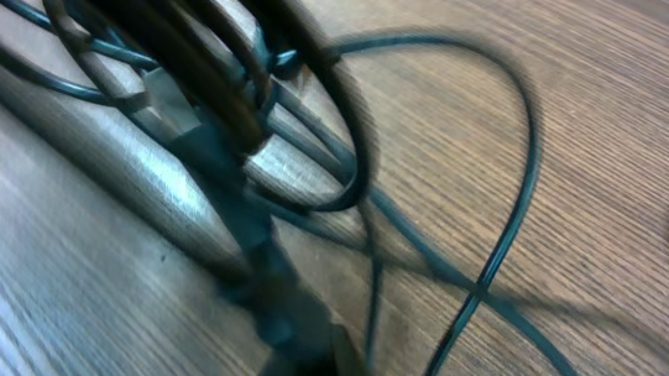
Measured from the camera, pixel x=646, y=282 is 14.7 cm away.
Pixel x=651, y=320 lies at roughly 14.2 cm from the camera.
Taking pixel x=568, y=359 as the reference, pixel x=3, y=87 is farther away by 4.4 cm.
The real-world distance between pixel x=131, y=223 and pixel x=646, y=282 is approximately 19.4 cm.
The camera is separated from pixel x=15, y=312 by 14.1 cm.
